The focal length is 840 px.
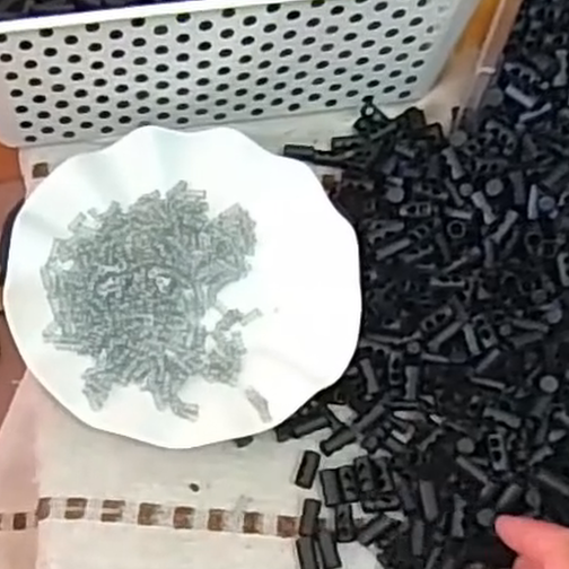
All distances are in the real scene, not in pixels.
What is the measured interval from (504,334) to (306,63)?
0.599 ft

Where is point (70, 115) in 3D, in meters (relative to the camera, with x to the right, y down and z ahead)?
(-0.122, -0.095, 0.472)

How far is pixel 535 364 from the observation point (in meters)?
0.449

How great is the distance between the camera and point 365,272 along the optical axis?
45.6 cm

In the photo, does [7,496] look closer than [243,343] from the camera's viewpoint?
No

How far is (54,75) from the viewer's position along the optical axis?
43.9cm

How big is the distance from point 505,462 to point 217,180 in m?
0.218

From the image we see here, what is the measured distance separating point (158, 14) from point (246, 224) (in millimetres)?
123

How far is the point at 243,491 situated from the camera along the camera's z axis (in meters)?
0.418

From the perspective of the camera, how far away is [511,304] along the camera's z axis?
46.5 centimetres

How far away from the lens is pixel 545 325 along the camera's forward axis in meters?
0.452

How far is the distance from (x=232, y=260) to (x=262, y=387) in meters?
0.081

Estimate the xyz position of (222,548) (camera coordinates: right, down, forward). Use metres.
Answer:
(-0.031, 0.130, 0.405)

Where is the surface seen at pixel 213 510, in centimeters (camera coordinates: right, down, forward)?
(-3.6, 11.3, 41.3)

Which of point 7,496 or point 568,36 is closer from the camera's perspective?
point 568,36

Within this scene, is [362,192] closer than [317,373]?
No

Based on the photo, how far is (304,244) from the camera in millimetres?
472

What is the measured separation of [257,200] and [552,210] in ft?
0.511

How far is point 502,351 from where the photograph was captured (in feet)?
1.448

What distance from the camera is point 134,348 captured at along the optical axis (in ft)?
1.433

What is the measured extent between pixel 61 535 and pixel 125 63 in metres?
0.245
